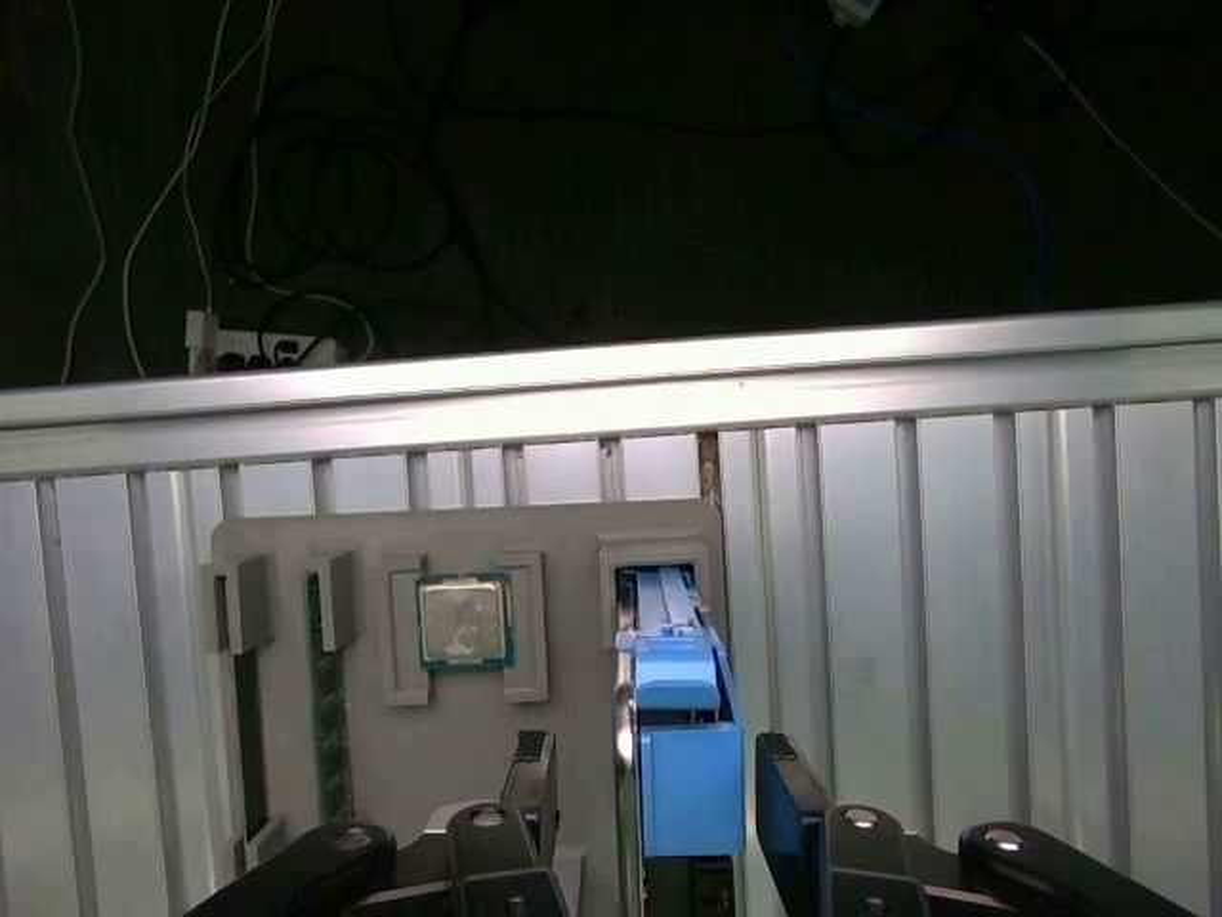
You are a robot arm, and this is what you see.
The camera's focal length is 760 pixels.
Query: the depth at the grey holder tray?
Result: 30.3cm
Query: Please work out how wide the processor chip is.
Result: 3.7cm
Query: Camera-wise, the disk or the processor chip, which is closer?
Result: the disk
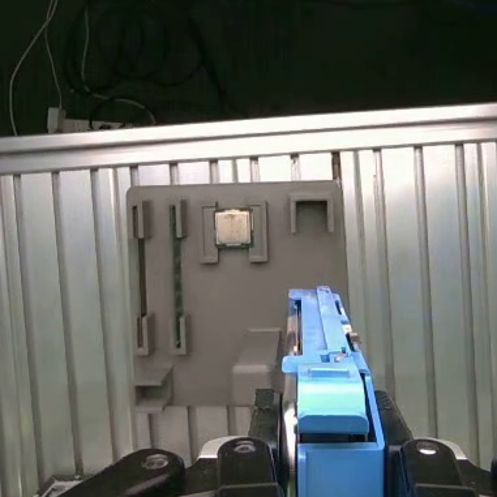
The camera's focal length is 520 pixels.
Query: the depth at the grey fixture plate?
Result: 50.3cm
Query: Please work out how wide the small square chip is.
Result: 3.5cm
